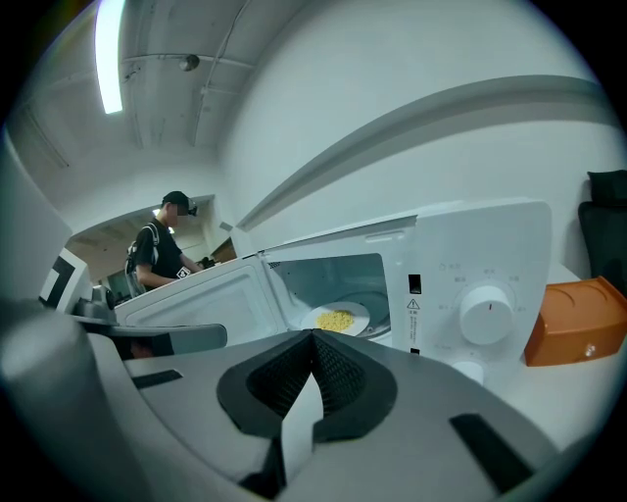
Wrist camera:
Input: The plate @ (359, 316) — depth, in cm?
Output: 30.2 cm
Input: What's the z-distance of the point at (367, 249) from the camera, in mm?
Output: 161 mm
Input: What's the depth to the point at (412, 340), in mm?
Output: 147 mm
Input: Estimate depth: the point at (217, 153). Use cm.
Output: 218.1 cm
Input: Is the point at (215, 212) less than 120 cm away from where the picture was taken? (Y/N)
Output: N
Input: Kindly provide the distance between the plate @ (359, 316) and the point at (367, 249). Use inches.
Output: 8.0 in
